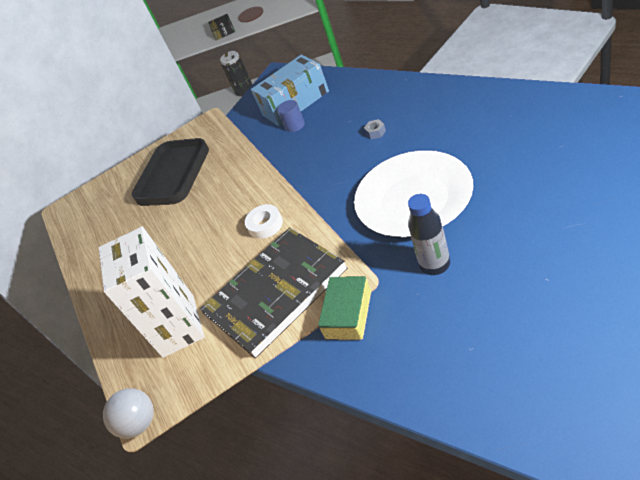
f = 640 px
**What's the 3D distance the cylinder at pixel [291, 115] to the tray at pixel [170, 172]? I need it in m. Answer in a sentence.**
The vector from the cylinder at pixel [291, 115] to the tray at pixel [170, 172] has a length of 0.27 meters.

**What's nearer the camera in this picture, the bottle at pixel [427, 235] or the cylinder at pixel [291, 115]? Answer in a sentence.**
Depth-wise, of the bottle at pixel [427, 235] and the cylinder at pixel [291, 115], the nearer is the bottle.

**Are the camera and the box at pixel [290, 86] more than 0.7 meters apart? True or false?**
True

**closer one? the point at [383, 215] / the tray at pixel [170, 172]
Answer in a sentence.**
Of the two, the point at [383, 215] and the tray at pixel [170, 172], the one nearest the camera is the point at [383, 215].

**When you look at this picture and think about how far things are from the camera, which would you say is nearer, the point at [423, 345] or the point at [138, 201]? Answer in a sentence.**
Comparing how far the point at [423, 345] and the point at [138, 201] are from the camera, the nearer is the point at [423, 345].

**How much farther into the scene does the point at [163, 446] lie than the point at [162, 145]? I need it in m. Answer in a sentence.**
The depth gap between the point at [162, 145] and the farther point at [163, 446] is 0.53 meters.

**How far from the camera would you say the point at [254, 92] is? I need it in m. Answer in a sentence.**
The camera sees the point at [254, 92] at a depth of 1.27 meters.

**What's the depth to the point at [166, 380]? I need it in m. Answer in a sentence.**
From the viewpoint of this photo, the point at [166, 380] is 0.94 meters away.

